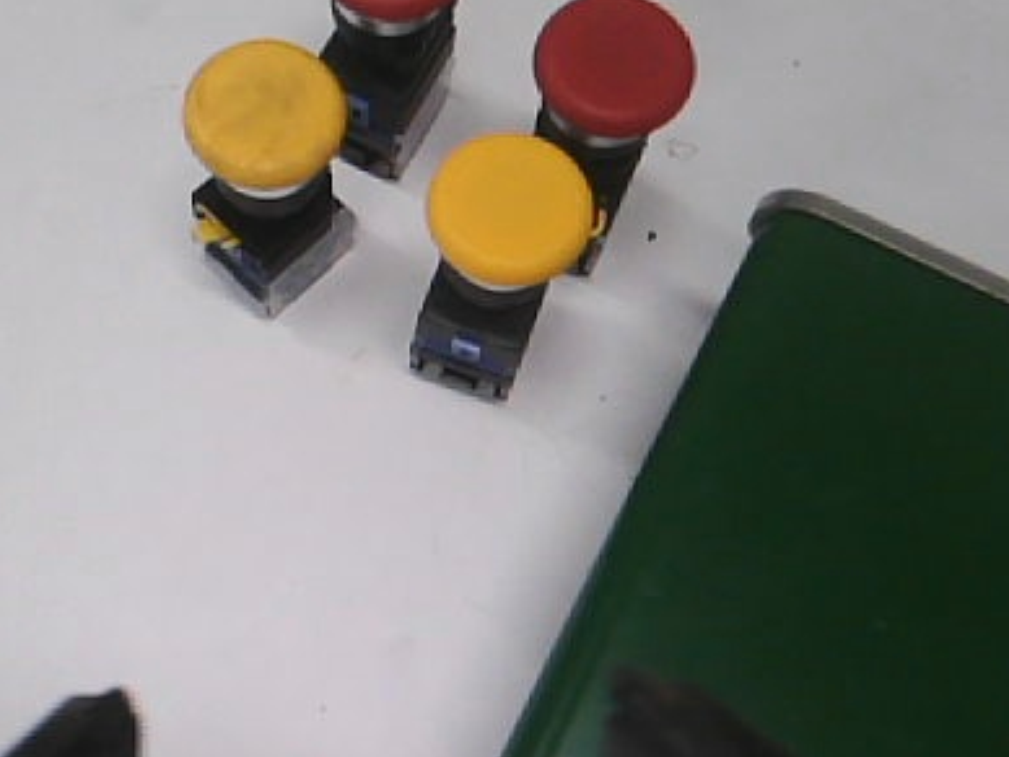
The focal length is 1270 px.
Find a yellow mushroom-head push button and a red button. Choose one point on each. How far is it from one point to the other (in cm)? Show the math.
Yellow mushroom-head push button: at (260, 104), depth ≈ 29.7 cm
Red button: at (613, 55), depth ≈ 30.2 cm
Offset across the image ≈ 8.4 cm
Depth offset = 30.2 - 29.7 = 0.5 cm
Straight-line distance = √(offset across the image² + depth offset²) = √(8.4² + 0.5²) = 8.4 cm
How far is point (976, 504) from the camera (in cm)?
27.9
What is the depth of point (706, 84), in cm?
38.8
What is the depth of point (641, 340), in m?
0.362
